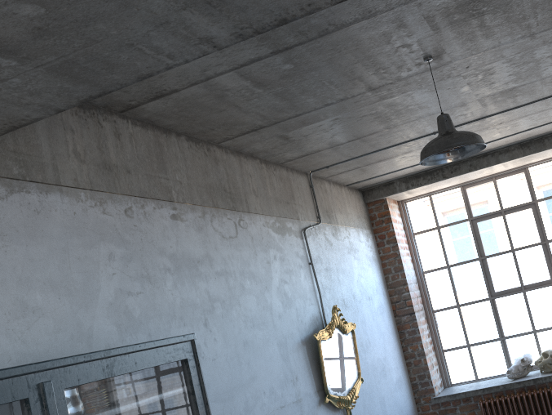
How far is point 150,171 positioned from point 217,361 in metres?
1.46

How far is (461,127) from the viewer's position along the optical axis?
309 inches

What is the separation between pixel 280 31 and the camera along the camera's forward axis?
4.32 m

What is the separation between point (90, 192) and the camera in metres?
4.52

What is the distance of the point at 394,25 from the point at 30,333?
2.81 meters

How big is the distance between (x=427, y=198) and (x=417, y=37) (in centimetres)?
617

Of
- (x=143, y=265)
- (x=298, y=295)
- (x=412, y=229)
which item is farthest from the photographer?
(x=412, y=229)

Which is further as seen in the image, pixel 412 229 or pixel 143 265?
pixel 412 229

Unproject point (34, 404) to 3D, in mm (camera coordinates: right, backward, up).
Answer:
(-923, -2804, -756)

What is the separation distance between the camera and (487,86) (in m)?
6.45

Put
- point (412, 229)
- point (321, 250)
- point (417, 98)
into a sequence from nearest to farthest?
point (417, 98) < point (321, 250) < point (412, 229)

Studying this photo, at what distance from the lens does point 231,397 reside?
5346mm

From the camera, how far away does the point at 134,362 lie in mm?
3436

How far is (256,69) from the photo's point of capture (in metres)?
4.82

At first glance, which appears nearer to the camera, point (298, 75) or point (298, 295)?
point (298, 75)

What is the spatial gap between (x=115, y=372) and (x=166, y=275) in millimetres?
1758

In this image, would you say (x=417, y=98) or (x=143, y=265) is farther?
(x=417, y=98)

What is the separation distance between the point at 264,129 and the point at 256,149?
60 cm

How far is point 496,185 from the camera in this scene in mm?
10420

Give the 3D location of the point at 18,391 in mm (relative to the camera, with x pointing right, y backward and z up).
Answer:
(-965, -2751, -691)

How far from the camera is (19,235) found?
12.7 ft

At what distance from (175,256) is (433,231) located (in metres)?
6.34

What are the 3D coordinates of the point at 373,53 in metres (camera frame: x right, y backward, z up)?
(0.67, -5.00, 1.06)
